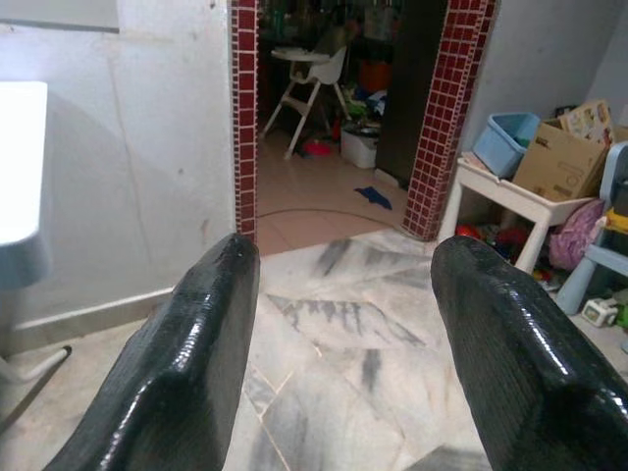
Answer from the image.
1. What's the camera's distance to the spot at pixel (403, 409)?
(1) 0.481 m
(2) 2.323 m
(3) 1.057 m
(3)
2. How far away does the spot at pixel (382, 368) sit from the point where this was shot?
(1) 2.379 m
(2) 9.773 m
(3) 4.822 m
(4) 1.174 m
(4)
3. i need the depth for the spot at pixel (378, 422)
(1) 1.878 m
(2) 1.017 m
(2)
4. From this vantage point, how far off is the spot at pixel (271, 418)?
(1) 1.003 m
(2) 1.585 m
(1)
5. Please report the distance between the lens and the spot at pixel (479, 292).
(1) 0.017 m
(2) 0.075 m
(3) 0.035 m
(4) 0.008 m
(2)
